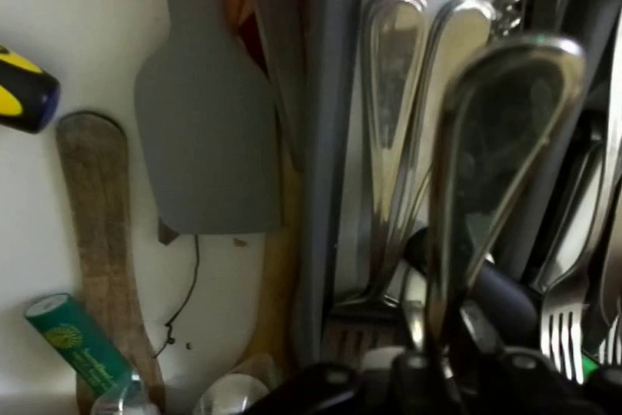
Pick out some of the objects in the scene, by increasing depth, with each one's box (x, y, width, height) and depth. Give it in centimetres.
- gray spatula: [135, 0, 146, 234], 22.3 cm
- wooden utensil handle: [56, 112, 109, 295], 23.7 cm
- green battery: [25, 293, 107, 104], 27.4 cm
- silver fork: [541, 148, 72, 236], 28.5 cm

